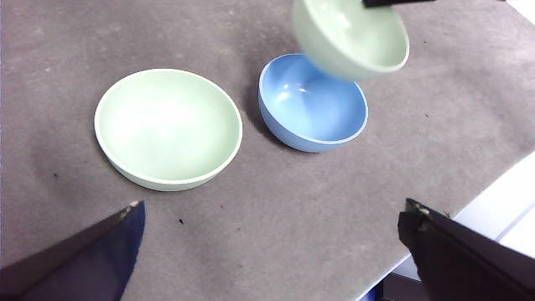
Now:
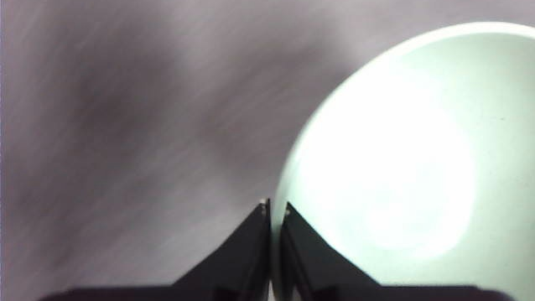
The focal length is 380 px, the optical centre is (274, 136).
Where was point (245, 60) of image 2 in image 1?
[150, 65]
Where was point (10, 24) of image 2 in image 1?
[1, 66]
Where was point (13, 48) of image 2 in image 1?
[5, 77]
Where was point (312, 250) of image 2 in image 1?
on the gripper
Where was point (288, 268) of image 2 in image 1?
on the gripper
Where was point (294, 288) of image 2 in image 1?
on the gripper
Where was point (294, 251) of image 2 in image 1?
on the gripper
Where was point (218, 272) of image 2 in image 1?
on the gripper
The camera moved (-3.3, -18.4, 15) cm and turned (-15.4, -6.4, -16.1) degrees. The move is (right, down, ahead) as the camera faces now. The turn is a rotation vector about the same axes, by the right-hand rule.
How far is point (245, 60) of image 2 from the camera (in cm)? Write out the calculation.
Match in image 1: (150, 65)
Lens distortion: small
With the camera's turn undone = (150, 65) rotated by (15.4, 6.4, 16.1) degrees = (226, -74)
Disparity in y = -74 - 60 = -134 px
Pixels from centre = -74 - 136 = -210 px
Depth = (focal length * move down - pixels from centre * move ahead) / disparity = (380 * (-18.4) - (-210) * 15) / (-134) = (-6992 - (-3150)) / (-134) = -3842 / (-134) = 28.7 cm
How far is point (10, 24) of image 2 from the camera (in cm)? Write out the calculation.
Match in image 1: (1, 66)
Lens distortion: small
With the camera's turn undone = (1, 66) rotated by (15.4, 6.4, 16.1) degrees = (79, -111)
Disparity in y = -111 - 24 = -135 px
Pixels from centre = -111 - 136 = -247 px
Depth = (focal length * move down - pixels from centre * move ahead) / disparity = (380 * (-18.4) - (-247) * 15) / (-135) = (-6992 - (-3705)) / (-135) = -3287 / (-135) = 24.3 cm
